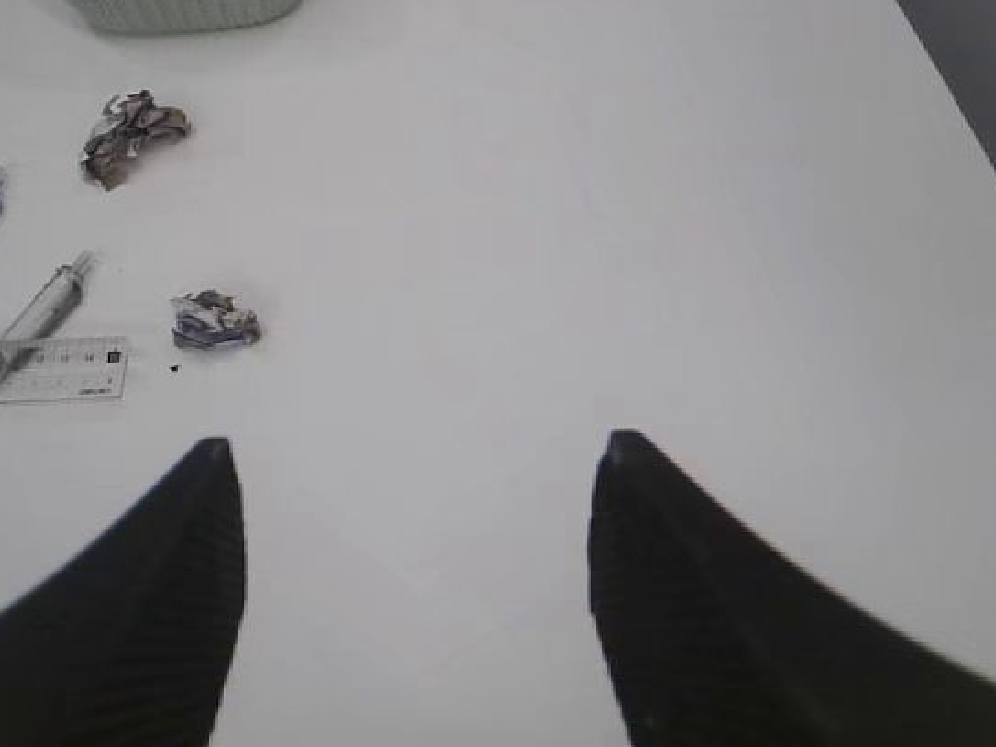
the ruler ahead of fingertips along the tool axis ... 23 centimetres
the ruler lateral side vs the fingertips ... left
